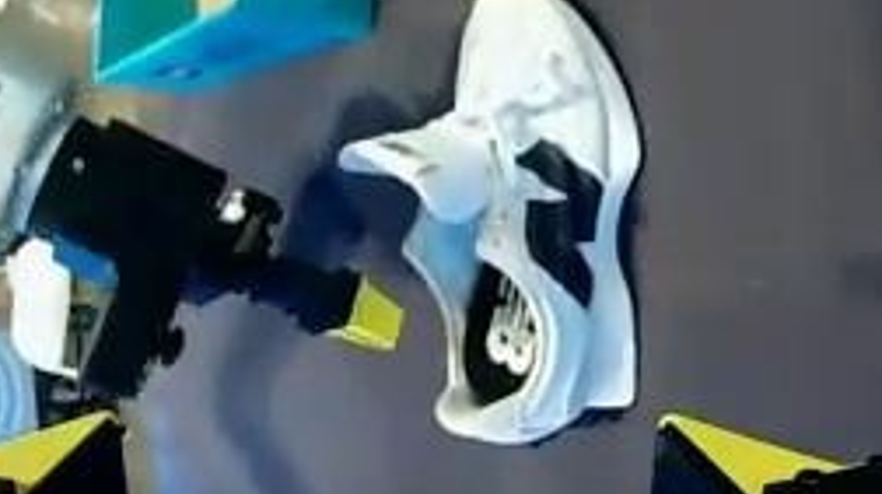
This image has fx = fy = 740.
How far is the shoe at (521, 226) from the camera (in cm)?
45.0
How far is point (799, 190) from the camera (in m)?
0.358
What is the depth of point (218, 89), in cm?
87.3
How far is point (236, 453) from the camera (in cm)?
83.5
